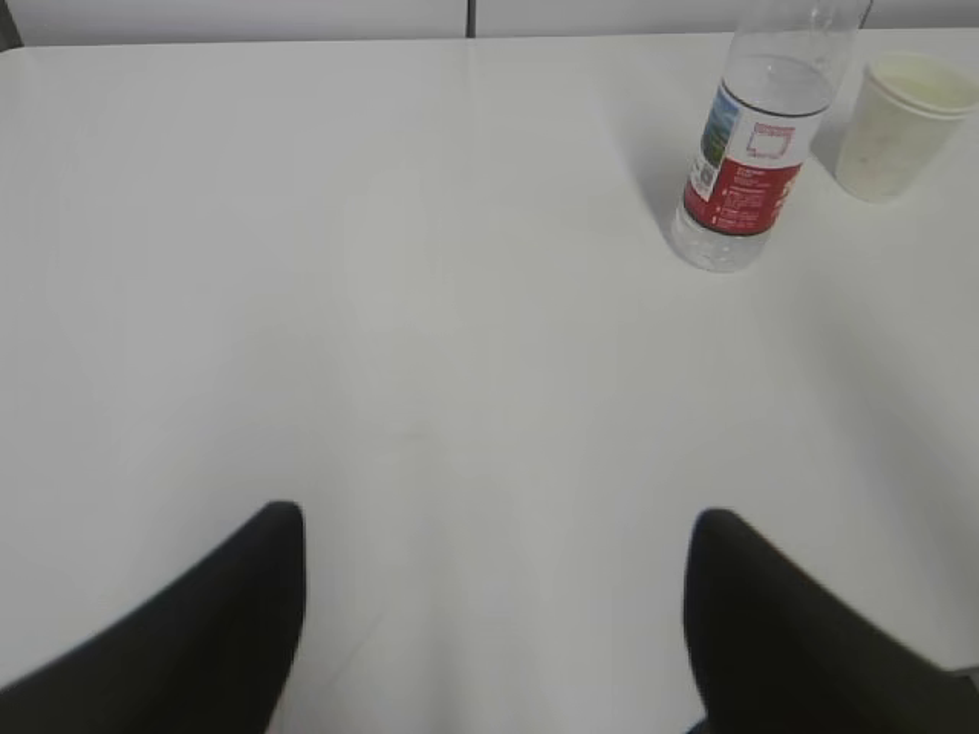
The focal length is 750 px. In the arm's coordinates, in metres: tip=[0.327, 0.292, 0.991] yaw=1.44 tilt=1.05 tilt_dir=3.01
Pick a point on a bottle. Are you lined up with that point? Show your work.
Bottle: pixel (750, 161)
Going straight down, the gripper lands: below the picture
Error right in the picture ~ 0.143 m
Error up in the picture ~ 0.297 m
Picture right, in the arm's axes = (cos(yaw), sin(yaw)) = (cos(1.44), sin(1.44)) = (0.130, 0.991)
Picture up, in the arm's axes = (-sin(yaw), cos(yaw)) = (-0.991, 0.130)
Move = error right * picture right + error up * picture up = 0.143 * (0.130, 0.991) + 0.297 * (-0.991, 0.130) = (-0.276, 0.180) m
Target = tip + move = (0.327, 0.292) + (-0.276, 0.180) = (0.051, 0.472) m
Length of the move = sqrt((-0.276)**2 + 0.180**2) = 0.330 m
Lined up (within 0.02 m)? 0.330 >= 0.02, so no
